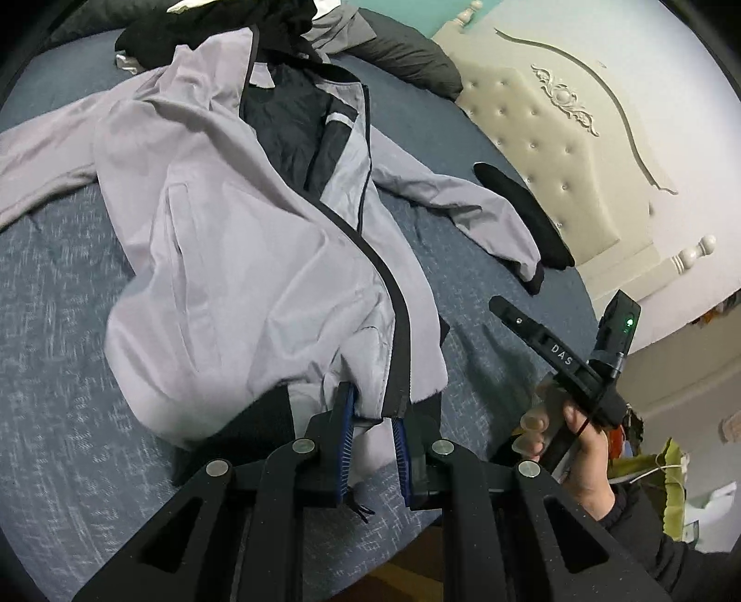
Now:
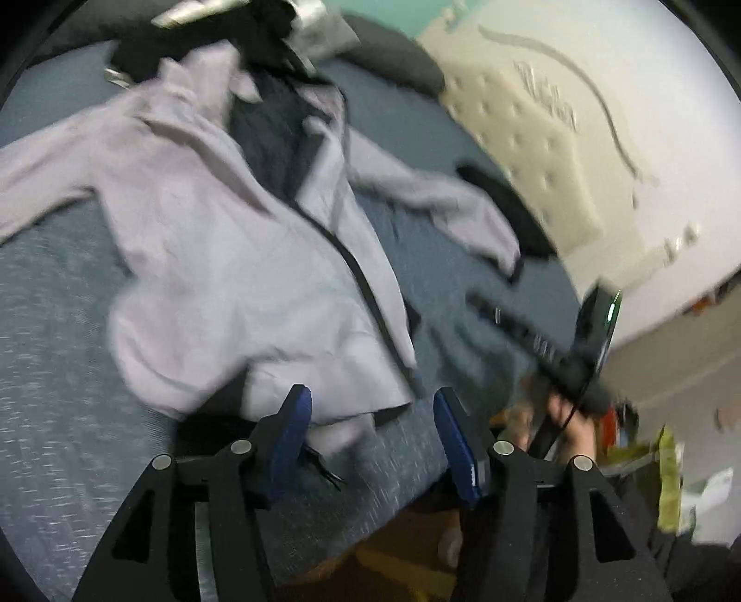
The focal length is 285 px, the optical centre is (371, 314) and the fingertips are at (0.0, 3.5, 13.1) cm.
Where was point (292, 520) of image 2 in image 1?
[312, 550]
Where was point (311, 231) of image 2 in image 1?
[337, 230]
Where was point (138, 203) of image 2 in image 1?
[143, 193]
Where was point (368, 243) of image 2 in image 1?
[397, 245]
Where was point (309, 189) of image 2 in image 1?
[334, 186]
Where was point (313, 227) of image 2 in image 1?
[339, 226]
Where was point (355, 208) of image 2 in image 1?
[381, 208]
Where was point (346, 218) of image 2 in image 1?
[372, 218]
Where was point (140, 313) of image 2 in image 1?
[142, 317]
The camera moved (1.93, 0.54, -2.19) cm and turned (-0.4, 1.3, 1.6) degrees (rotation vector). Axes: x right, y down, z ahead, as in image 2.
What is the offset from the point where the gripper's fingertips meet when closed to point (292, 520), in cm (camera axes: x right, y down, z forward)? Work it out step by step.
Same point in image 1: (312, 550)
Lens distortion: too large to triangulate
Depth ≈ 16.5 cm
Right of the camera ≈ -5.9 cm
Down from the camera ≈ 15.3 cm
From the fingertips = (right, down, depth) - fingertips = (-5.9, 15.3, 16.5) - (0.0, 3.5, 13.1) = (-5.9, 11.8, 3.4) cm
Would the fingertips close on that exact spot? no
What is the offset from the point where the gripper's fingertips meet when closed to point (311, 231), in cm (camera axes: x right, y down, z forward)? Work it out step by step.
Same point in image 1: (337, 230)
Lens distortion: too large to triangulate
Depth ≈ 26.6 cm
Right of the camera ≈ -5.9 cm
Down from the camera ≈ -8.1 cm
From the fingertips = (right, down, depth) - fingertips = (-5.9, -8.1, 26.6) - (0.0, 3.5, 13.1) = (-5.9, -11.6, 13.5) cm
Would the fingertips close on that exact spot? no
